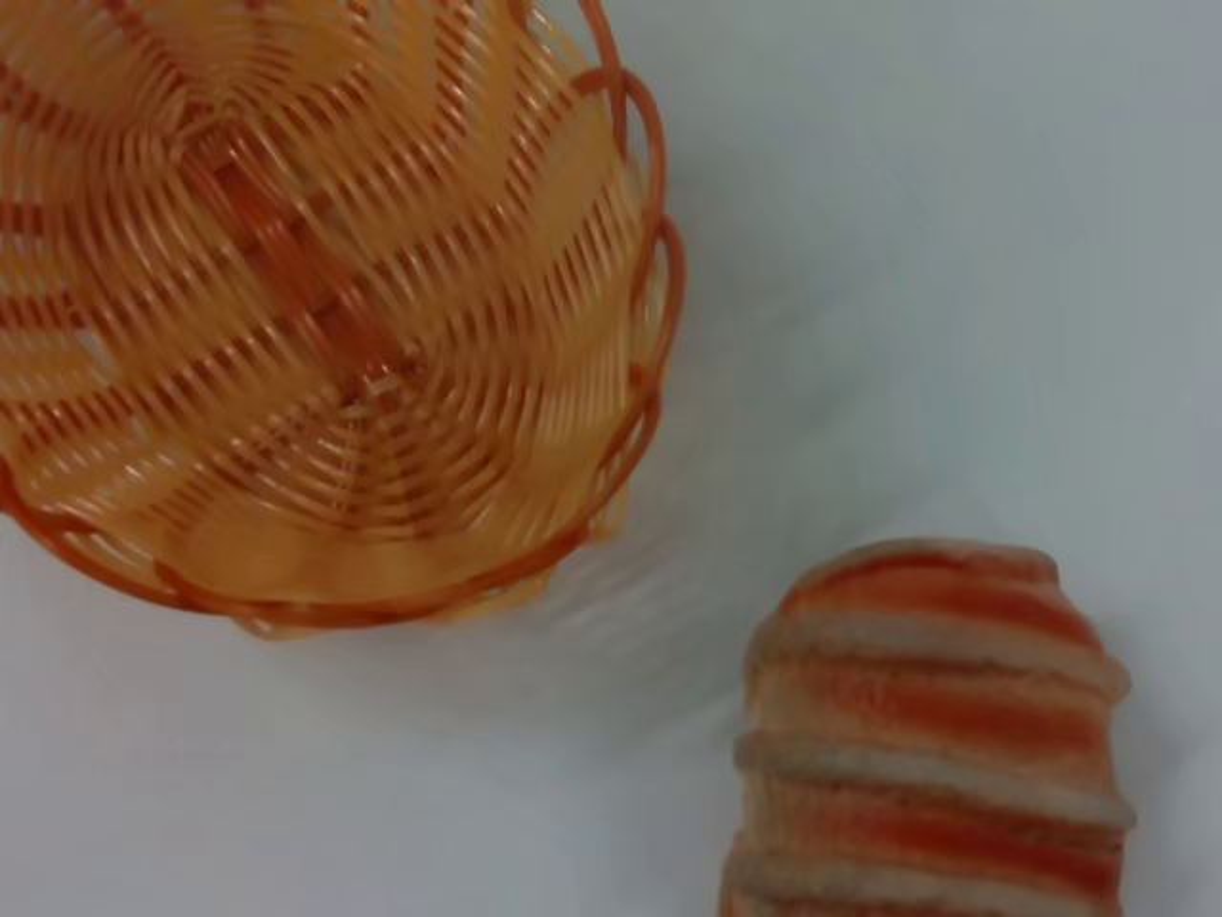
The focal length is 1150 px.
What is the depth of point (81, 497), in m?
0.190
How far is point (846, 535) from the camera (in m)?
0.222
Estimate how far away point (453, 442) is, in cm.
21.8
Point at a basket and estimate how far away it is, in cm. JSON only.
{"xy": [327, 306], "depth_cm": 22.8}
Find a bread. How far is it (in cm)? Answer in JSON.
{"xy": [927, 736], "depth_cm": 17.0}
